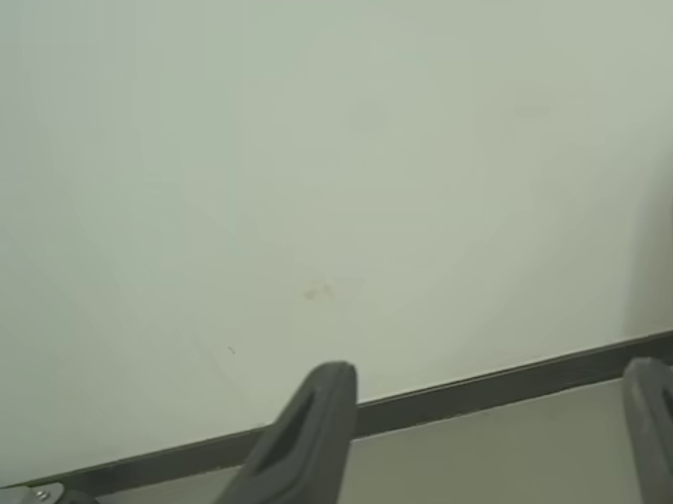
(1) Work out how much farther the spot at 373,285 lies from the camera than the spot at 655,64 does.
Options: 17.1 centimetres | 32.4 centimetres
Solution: 17.1 centimetres
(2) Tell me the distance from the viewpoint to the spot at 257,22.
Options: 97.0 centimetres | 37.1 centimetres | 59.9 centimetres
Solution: 59.9 centimetres
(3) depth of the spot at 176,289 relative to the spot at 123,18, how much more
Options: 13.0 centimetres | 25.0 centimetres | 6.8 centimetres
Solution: 13.0 centimetres
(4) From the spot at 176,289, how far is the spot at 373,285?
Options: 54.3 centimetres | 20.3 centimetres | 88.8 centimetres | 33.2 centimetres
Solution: 20.3 centimetres
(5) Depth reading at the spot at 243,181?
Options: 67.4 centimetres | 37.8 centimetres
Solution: 67.4 centimetres
